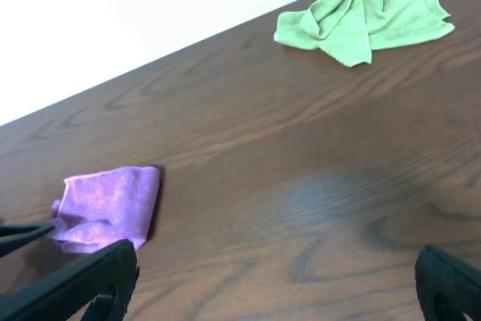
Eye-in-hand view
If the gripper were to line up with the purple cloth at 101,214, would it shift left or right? Left
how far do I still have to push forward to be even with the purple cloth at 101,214 27.2 cm
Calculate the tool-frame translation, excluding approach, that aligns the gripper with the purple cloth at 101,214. 25.2 cm to the left, then 17.5 cm down
